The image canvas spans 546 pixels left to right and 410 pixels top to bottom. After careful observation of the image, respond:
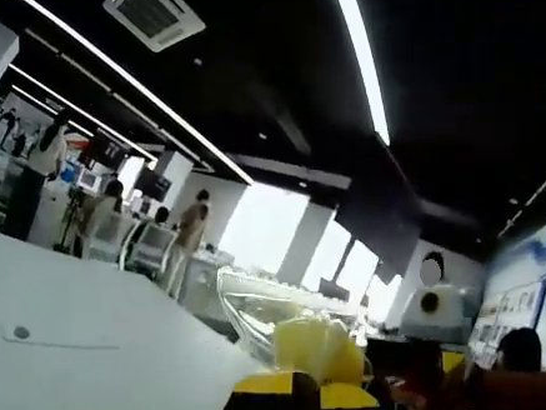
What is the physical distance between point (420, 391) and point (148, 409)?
16.35 inches

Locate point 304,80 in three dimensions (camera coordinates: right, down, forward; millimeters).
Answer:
(272, -1257, 2439)

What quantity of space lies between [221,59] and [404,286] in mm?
3842

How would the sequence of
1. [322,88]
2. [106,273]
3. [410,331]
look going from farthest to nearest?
[322,88] > [106,273] > [410,331]

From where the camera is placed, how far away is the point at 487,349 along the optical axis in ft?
5.522

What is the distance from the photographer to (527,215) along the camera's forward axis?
1996mm

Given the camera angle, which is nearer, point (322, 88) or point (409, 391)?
point (409, 391)

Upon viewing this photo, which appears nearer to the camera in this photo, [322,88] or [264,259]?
[322,88]

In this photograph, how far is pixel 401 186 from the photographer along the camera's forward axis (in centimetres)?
91.8

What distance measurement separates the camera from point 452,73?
1.433 m

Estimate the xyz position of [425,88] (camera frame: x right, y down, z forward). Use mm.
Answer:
(1158, -992, 1717)

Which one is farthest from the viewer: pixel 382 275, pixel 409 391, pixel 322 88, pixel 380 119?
pixel 322 88

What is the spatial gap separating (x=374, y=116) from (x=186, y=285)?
1759 mm

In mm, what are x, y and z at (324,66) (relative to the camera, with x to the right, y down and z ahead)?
(417, -1279, 2156)

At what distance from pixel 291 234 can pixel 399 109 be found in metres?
3.016

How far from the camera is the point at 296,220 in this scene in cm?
471.3

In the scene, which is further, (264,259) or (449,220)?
(264,259)

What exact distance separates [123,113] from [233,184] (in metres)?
2.954

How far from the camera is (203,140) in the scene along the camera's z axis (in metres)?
4.199

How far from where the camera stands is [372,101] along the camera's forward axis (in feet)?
5.721

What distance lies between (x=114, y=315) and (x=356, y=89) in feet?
8.103

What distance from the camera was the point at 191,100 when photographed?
11.555 ft

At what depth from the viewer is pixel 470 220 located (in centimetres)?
288.0
